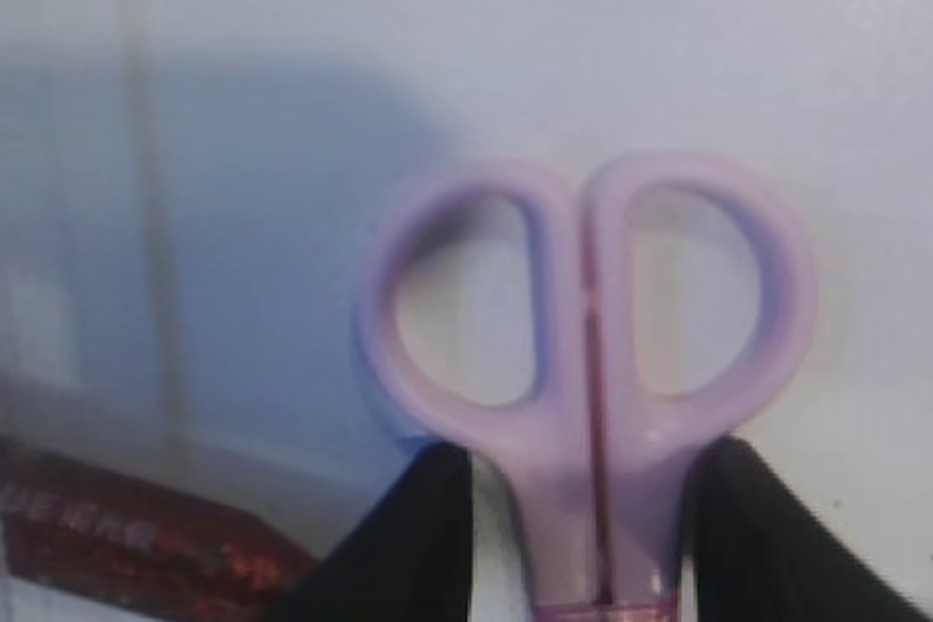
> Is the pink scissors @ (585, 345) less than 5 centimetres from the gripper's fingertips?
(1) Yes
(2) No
1
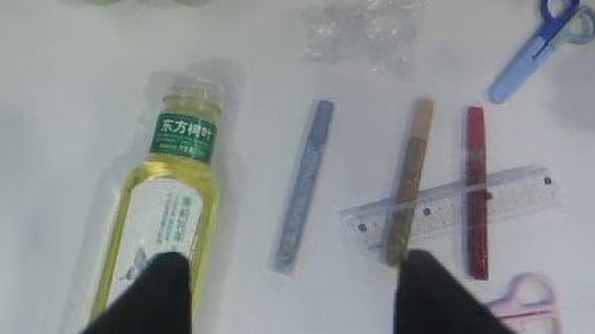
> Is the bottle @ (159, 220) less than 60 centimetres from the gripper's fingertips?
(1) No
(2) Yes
2
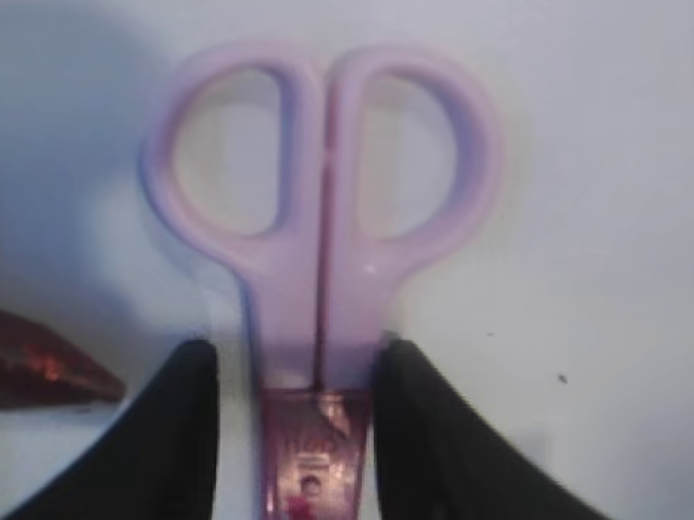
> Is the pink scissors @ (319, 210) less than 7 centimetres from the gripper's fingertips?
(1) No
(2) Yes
2
